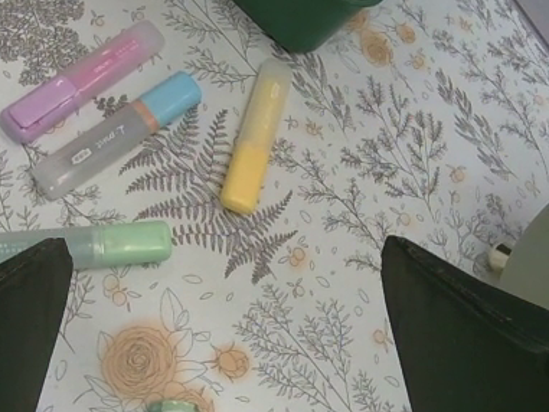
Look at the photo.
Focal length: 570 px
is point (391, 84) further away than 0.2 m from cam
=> Yes
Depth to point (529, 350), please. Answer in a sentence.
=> It's 0.080 m away.
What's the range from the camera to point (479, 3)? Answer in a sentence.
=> The camera is 0.527 m from point (479, 3).
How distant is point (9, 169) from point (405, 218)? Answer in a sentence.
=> They're about 0.275 m apart.
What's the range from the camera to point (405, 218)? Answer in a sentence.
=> That's 0.427 m.
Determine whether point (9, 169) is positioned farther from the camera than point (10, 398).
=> Yes
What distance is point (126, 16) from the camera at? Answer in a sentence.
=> It's roughly 0.374 m from the lens.
